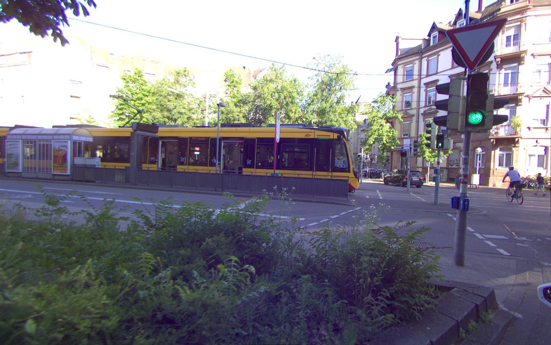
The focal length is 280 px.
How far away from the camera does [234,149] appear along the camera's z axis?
1785 centimetres

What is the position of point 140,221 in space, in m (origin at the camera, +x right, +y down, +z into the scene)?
(-3.11, 1.02, 6.40)

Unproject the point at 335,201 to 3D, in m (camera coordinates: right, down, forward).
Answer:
(2.29, 1.04, 11.19)

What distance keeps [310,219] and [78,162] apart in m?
14.6

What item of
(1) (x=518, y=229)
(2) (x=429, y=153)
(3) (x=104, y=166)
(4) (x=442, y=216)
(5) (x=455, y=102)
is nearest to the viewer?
(5) (x=455, y=102)

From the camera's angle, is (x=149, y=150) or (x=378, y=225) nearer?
(x=378, y=225)

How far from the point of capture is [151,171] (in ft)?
46.9

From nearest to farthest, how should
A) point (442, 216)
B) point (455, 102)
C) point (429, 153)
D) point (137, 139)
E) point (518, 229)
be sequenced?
point (455, 102) → point (518, 229) → point (442, 216) → point (137, 139) → point (429, 153)

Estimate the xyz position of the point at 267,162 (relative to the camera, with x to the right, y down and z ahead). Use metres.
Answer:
(-0.55, -0.67, 15.60)

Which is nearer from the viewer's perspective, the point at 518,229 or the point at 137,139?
the point at 518,229

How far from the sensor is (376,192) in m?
15.6

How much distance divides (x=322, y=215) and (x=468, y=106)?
16.1 feet

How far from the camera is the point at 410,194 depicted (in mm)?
15222

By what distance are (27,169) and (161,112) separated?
22273mm

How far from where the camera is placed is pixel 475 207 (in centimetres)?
1034

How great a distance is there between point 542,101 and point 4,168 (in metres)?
42.2

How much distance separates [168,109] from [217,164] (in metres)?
23.2

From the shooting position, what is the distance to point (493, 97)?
182 inches

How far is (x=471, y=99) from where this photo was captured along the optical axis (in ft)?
14.5

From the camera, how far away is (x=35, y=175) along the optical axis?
55.1ft

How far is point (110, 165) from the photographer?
17.7m

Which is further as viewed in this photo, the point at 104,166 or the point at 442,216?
the point at 104,166

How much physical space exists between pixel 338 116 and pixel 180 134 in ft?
49.4
